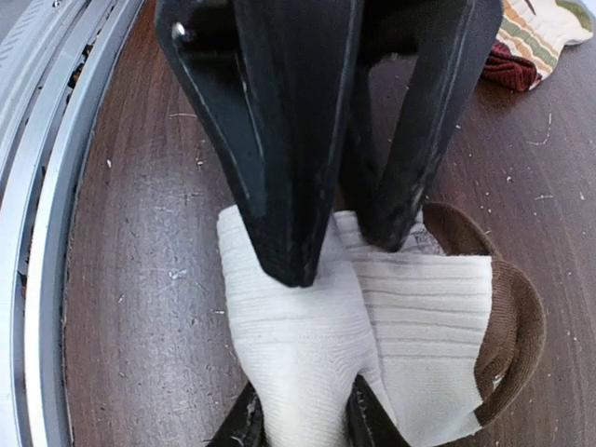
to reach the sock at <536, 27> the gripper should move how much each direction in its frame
Go 223 millimeters to the right, 176 millimeters up and 198 millimeters forward.
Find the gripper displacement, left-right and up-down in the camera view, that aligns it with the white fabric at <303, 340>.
That's 1 millimeter to the left and 31 millimeters up.
